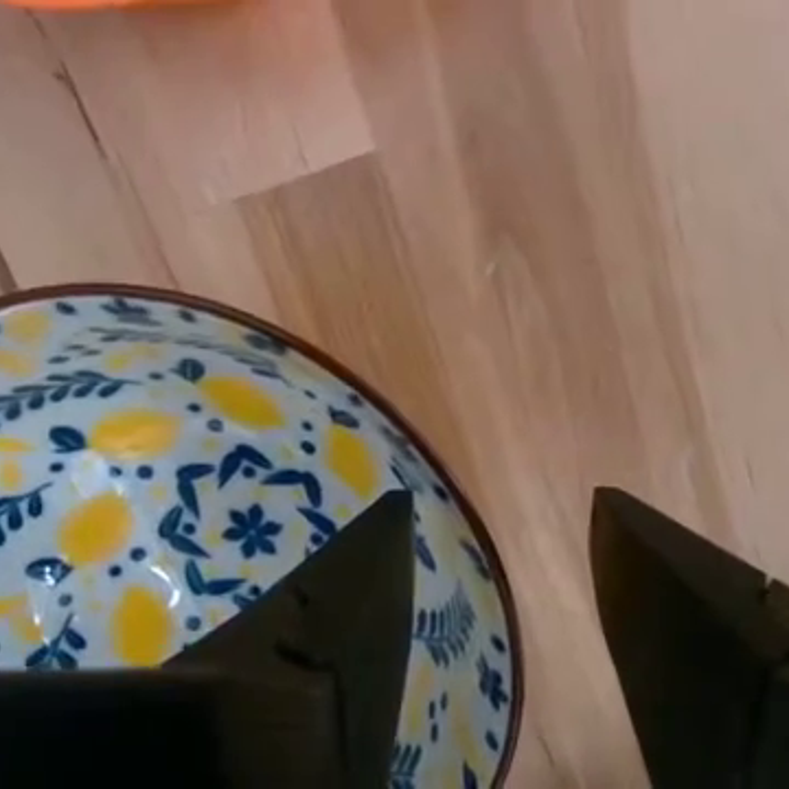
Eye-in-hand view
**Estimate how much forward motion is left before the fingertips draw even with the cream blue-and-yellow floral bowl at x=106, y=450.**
37 mm more.

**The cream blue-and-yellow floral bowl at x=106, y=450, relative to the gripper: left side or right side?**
Left, I think.

